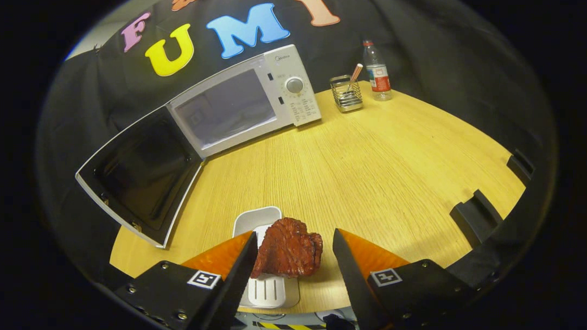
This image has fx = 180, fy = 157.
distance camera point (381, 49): Roughly 23.3 inches.
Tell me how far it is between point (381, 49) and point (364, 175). Roughly 31.2 inches.
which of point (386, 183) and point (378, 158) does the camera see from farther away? Point (378, 158).
